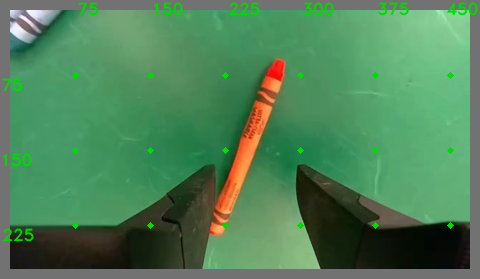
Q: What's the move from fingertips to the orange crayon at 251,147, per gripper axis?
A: Travel 0.5 cm left, 1.4 cm up and 0.3 cm forward.
